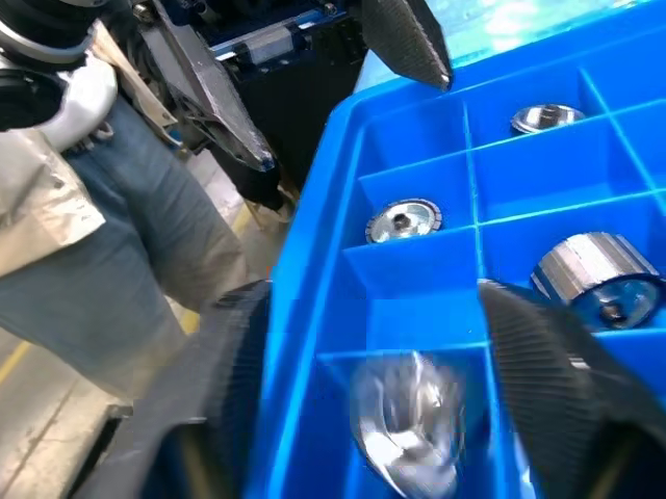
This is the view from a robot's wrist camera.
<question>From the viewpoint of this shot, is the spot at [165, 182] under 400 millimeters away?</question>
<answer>no</answer>
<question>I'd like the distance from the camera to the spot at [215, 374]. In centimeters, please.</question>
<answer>6.8 centimeters</answer>
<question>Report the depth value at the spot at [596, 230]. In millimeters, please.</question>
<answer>142 millimeters</answer>
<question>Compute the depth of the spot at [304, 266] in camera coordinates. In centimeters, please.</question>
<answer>15.3 centimeters</answer>
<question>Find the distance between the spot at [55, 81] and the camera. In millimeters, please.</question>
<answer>274 millimeters</answer>
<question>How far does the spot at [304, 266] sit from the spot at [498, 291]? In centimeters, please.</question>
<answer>7.5 centimeters</answer>
